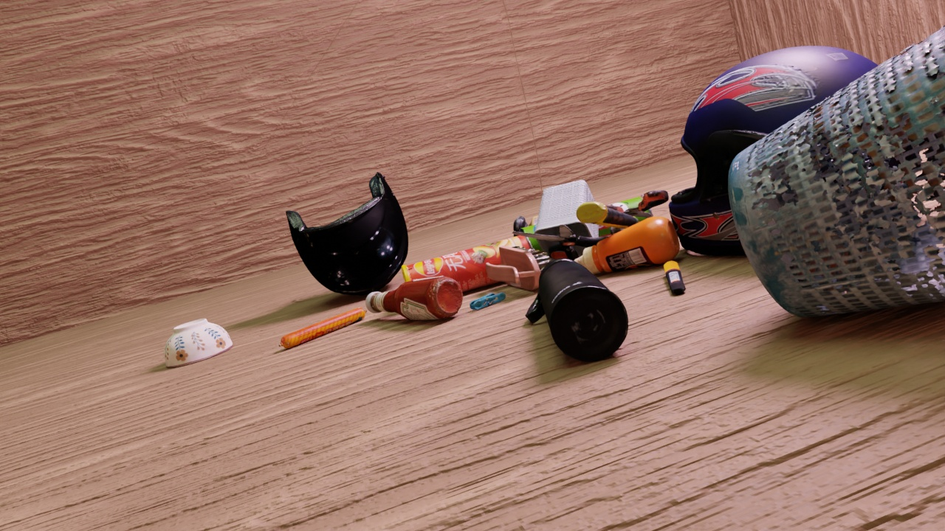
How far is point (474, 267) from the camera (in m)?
1.085
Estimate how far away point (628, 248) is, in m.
0.925
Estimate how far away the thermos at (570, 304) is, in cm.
70.8
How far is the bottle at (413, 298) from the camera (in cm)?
100.9
